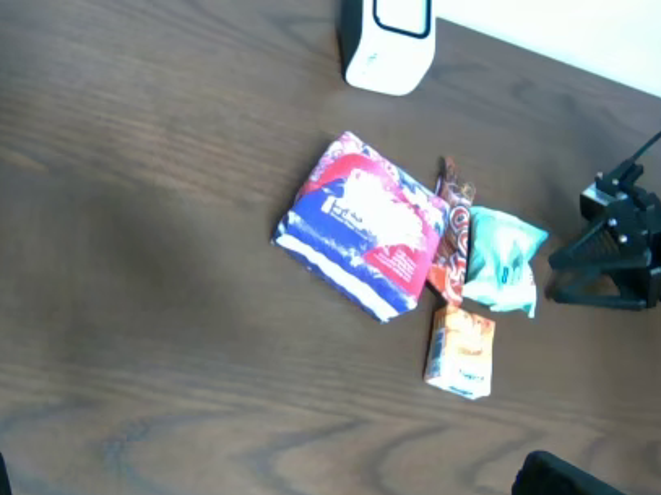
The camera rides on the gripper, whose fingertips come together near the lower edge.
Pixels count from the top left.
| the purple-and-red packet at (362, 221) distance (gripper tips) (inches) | 15.4 |
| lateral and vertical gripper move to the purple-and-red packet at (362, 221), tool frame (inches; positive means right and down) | 3.6, 3.0 |
